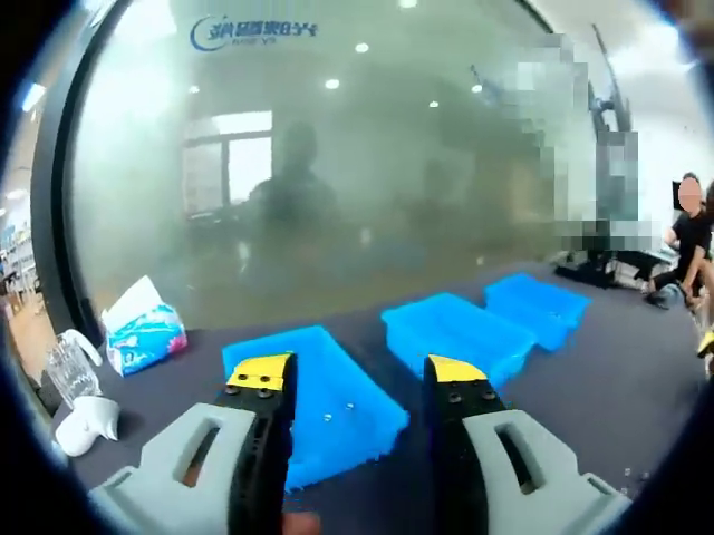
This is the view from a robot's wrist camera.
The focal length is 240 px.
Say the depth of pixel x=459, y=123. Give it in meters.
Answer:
0.441 meters or so.
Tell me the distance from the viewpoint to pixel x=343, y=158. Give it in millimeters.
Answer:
It's 367 millimeters away.
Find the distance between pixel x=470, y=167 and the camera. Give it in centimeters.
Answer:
Somewhere near 48.2 centimeters.
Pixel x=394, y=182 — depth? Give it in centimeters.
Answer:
About 41.5 centimeters.
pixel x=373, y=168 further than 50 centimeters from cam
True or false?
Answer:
false
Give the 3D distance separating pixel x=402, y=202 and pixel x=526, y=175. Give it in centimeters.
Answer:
That's roughly 48.3 centimeters.
